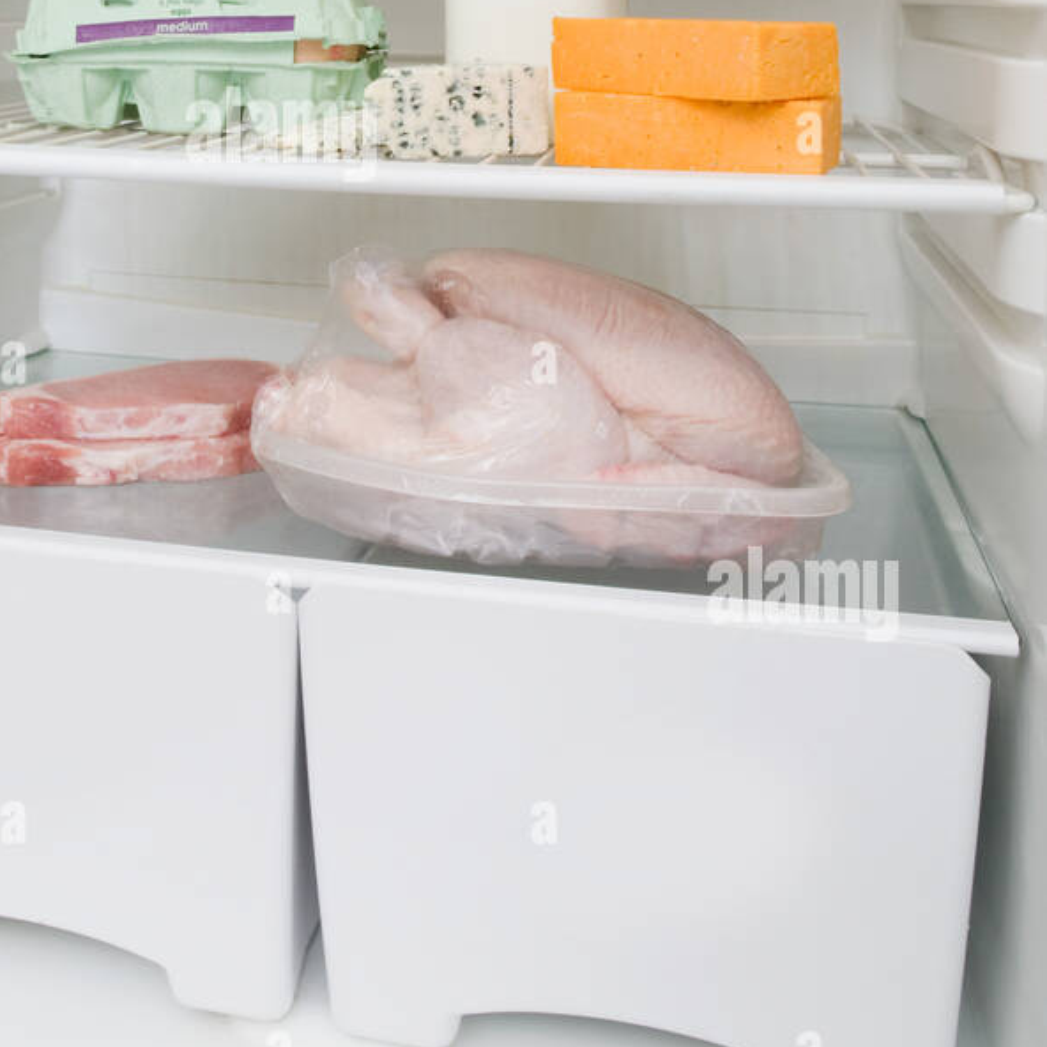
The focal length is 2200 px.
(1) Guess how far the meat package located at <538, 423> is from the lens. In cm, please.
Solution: About 82.4 centimetres
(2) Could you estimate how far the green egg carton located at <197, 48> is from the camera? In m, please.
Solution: About 0.923 metres
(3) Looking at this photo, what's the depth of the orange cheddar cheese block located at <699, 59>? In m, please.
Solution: About 0.779 metres
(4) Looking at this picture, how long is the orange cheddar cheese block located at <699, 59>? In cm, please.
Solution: About 10.1 centimetres
